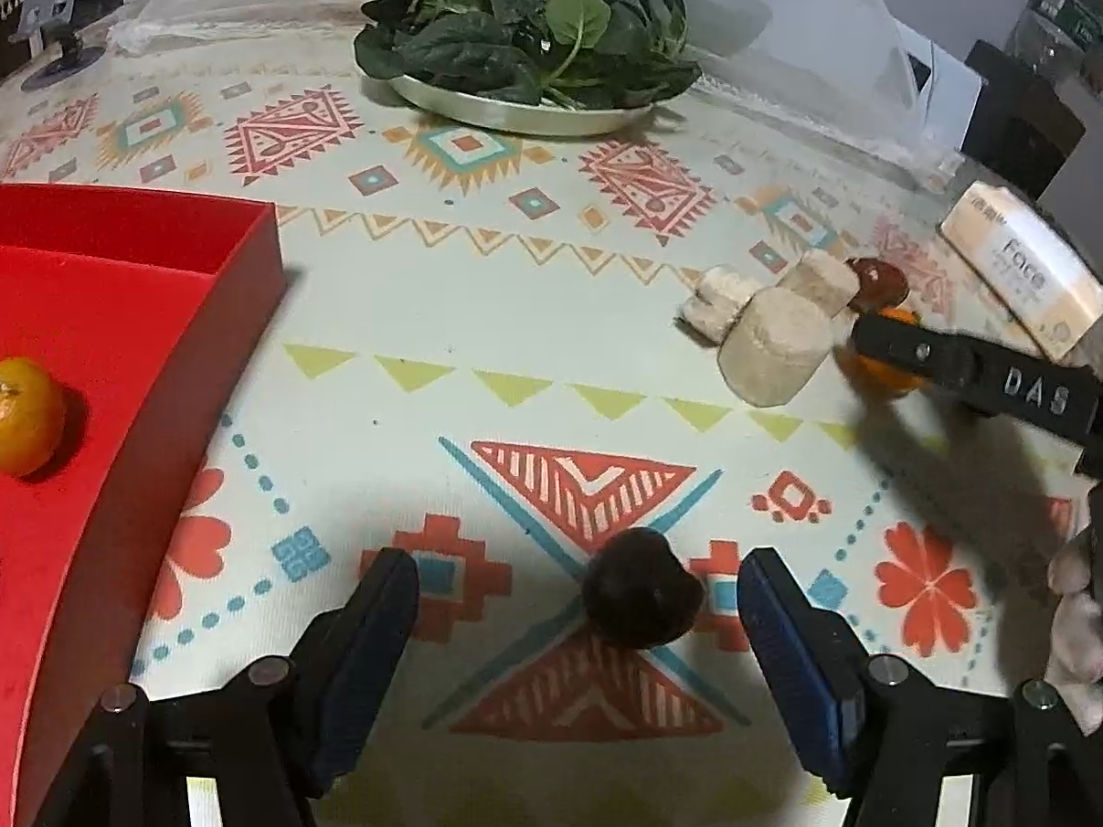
Would you say the dark fruit is wider than 1.1 centimeters?
Yes

Please tell me the depth of the dark fruit as seen from the camera. I need it in cm. Reply in plain English.
Around 11.7 centimeters.

